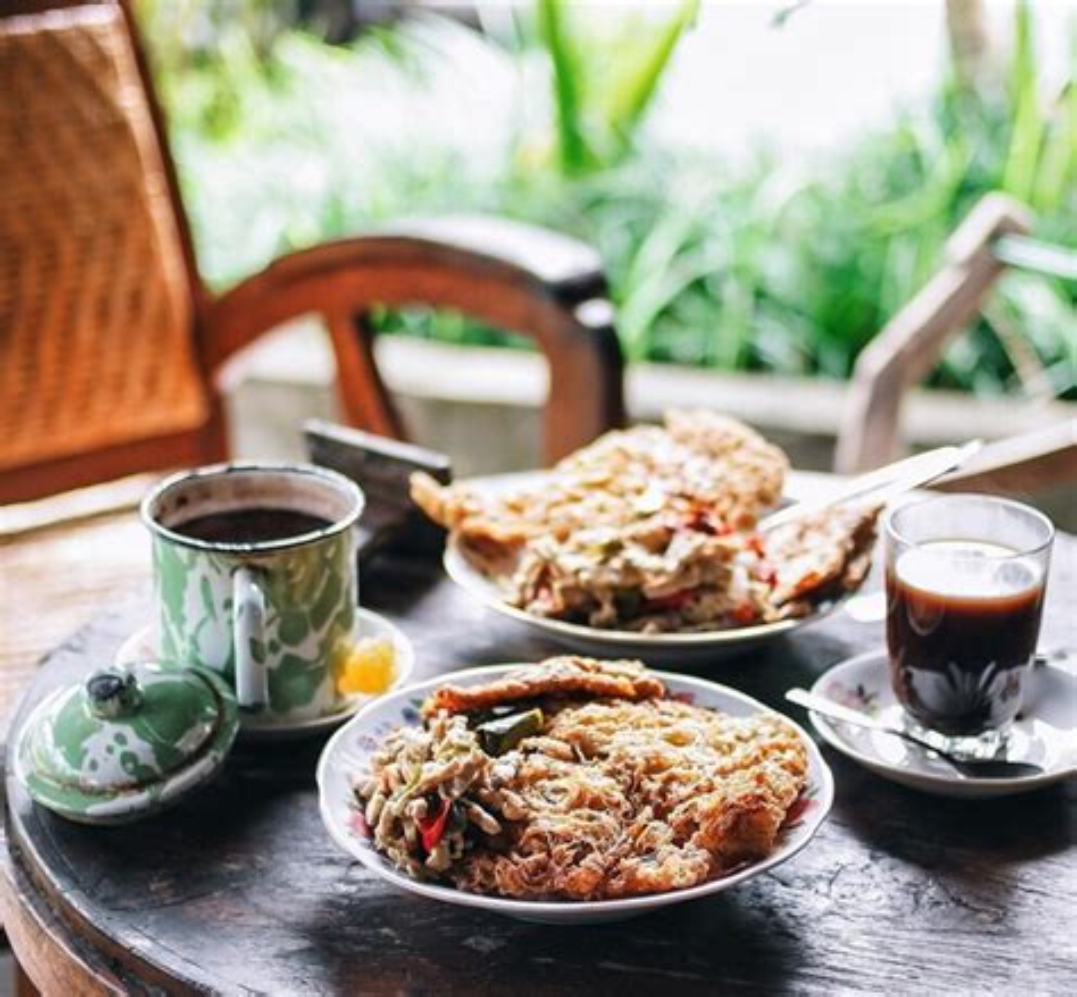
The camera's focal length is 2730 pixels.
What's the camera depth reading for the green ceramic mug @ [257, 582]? about 110.7 centimeters
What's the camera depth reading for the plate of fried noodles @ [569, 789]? about 101.4 centimeters
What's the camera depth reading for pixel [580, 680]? about 107.5 centimeters
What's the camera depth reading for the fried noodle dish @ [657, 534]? about 119.6 centimeters
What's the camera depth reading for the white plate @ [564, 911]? about 96.9 centimeters
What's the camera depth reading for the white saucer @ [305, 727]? about 112.5 centimeters
